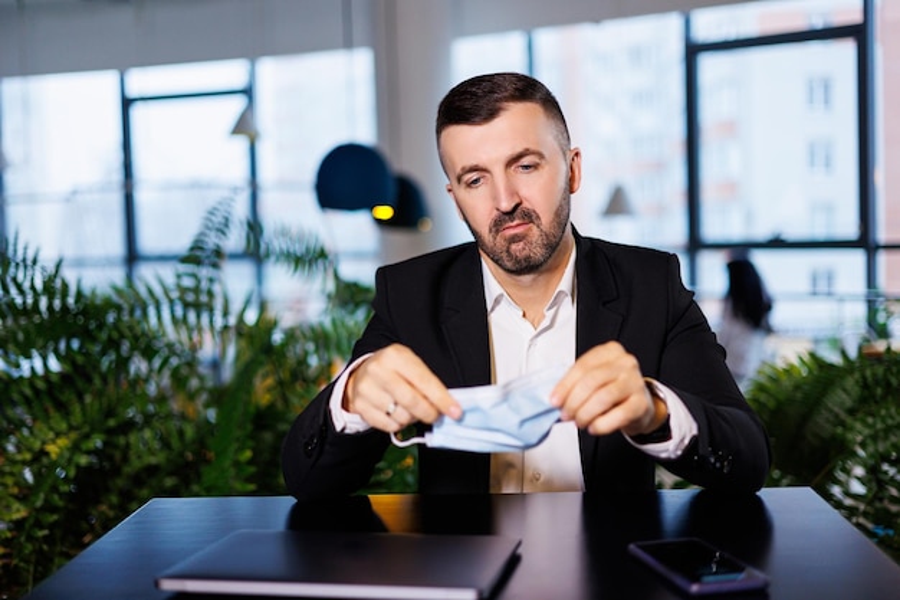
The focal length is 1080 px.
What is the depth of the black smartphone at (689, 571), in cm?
125.3
